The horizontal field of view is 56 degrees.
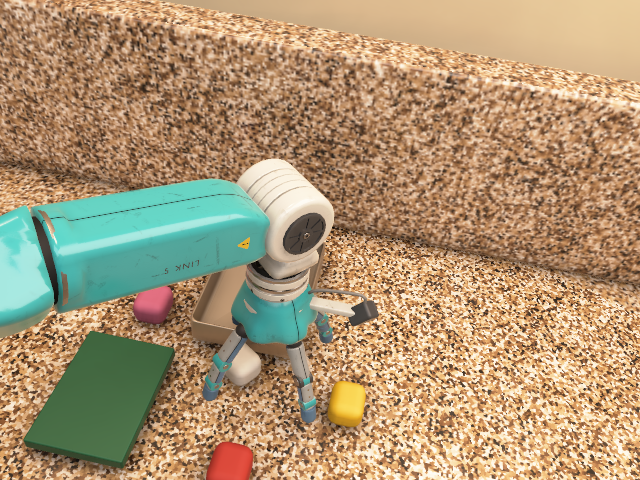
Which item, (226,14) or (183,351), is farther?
(226,14)

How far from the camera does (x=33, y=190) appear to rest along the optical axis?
881 mm

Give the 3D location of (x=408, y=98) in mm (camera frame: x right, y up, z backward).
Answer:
(108, 172, -725)

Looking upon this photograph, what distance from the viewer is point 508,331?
0.764m

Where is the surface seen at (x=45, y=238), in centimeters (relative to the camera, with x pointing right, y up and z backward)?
(-17.3, 0.1, -37.6)

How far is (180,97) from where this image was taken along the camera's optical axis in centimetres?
78.3

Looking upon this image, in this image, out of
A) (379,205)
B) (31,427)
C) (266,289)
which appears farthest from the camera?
(379,205)

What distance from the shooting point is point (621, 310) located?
0.812 m

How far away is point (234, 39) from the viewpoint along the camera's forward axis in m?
0.717

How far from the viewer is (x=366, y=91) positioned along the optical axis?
729mm

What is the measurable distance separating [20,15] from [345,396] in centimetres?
61.3

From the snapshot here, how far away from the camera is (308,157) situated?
807mm

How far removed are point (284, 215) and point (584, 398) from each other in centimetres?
45.8

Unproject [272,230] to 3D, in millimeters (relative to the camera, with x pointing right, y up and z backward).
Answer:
(-37, 7, -469)

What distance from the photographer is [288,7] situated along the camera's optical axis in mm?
801

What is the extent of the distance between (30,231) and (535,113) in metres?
0.570

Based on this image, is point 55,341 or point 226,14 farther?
point 226,14

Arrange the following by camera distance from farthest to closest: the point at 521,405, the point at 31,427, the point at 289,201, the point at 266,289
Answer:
1. the point at 521,405
2. the point at 31,427
3. the point at 266,289
4. the point at 289,201

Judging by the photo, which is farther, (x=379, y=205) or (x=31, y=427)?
(x=379, y=205)

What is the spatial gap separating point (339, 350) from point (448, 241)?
25.1cm

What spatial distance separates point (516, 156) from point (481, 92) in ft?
0.330

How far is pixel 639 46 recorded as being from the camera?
0.752m

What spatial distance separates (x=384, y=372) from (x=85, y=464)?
332mm
